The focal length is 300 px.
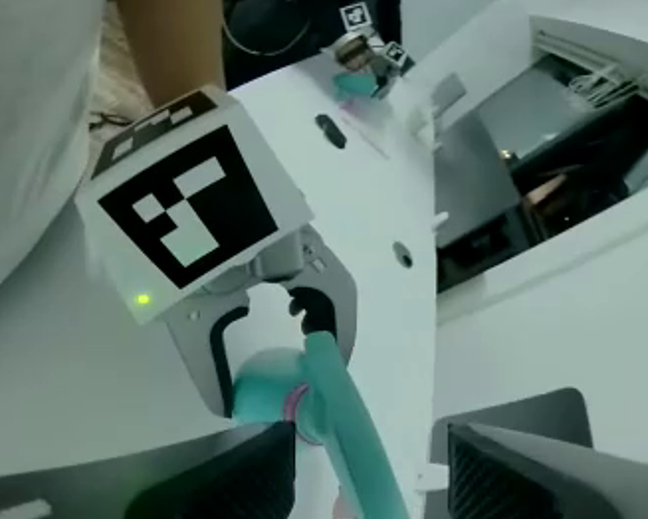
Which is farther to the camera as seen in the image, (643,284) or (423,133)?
(423,133)

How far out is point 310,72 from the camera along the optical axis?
0.798m

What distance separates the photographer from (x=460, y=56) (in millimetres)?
1857

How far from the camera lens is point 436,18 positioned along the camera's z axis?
1738mm

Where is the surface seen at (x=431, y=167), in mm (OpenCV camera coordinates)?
(391, -348, 1040)

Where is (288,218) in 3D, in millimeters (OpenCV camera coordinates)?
(-16, -18, 134)

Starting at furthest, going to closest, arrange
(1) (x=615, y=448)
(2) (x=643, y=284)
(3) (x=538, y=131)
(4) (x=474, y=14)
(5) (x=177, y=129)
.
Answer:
1. (4) (x=474, y=14)
2. (3) (x=538, y=131)
3. (2) (x=643, y=284)
4. (1) (x=615, y=448)
5. (5) (x=177, y=129)

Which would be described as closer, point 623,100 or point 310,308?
point 310,308

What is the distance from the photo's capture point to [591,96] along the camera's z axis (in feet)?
3.173

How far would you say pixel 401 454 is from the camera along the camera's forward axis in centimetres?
38.9

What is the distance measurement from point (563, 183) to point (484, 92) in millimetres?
1292

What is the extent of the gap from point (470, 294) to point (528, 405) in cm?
49.8

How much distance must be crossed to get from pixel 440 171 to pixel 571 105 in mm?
911

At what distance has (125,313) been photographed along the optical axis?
275mm

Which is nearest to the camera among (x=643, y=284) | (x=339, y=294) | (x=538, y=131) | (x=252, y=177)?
(x=252, y=177)

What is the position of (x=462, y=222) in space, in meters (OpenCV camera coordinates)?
(0.344, -0.095, 0.692)

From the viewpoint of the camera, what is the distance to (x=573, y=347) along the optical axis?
0.471 meters

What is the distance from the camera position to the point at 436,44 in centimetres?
186.4

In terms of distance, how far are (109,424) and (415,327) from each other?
1.624 feet

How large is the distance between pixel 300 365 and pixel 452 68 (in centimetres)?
251.3

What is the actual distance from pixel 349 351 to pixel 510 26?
2.582 metres

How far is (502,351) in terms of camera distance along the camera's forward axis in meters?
0.614

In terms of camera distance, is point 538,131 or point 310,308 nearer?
point 310,308
